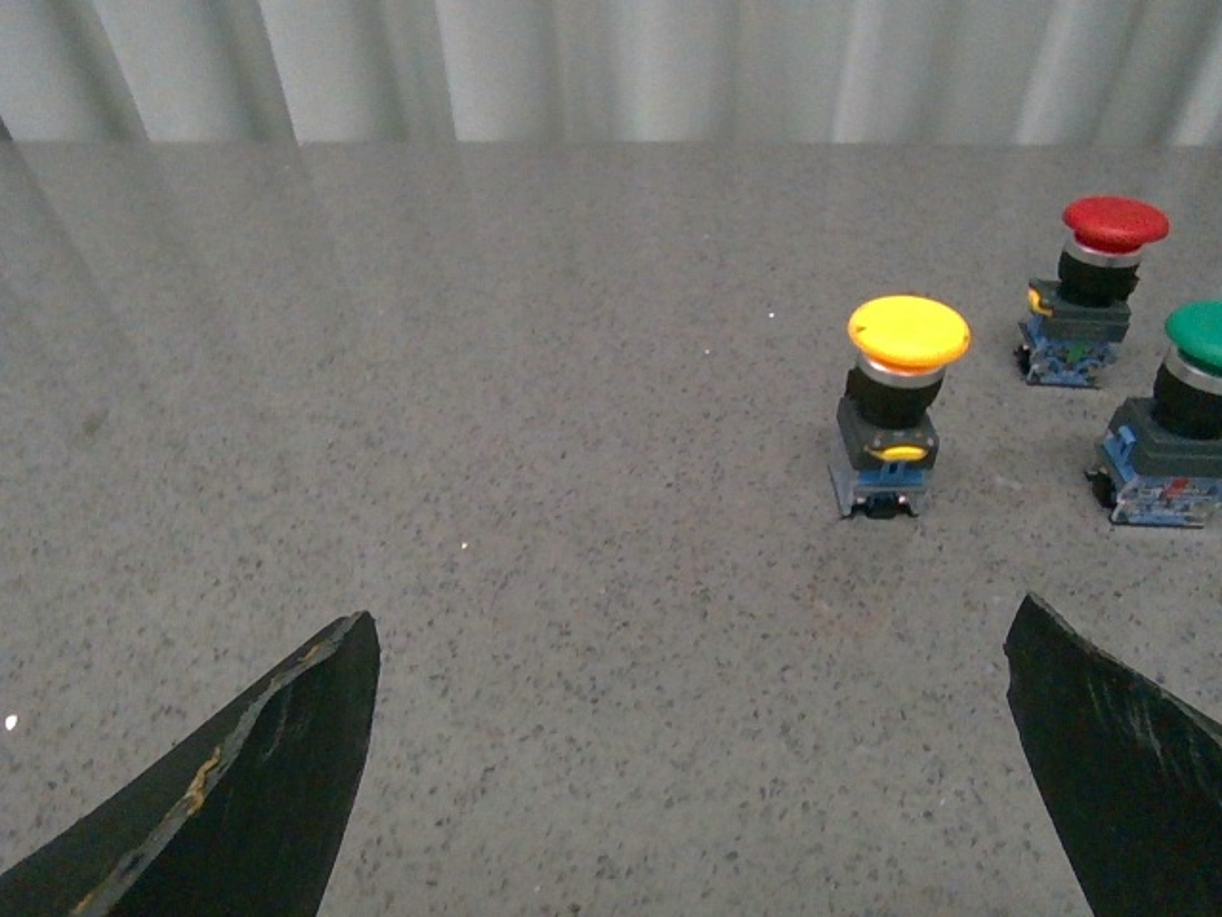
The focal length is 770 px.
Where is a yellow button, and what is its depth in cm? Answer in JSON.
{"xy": [905, 333], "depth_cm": 24.9}
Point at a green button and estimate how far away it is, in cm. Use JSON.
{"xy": [1194, 325], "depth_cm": 24.2}
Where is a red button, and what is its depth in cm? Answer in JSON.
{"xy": [1110, 224], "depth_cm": 30.3}
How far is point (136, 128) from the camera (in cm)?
70.0
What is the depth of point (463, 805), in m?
0.208
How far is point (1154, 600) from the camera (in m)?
0.250
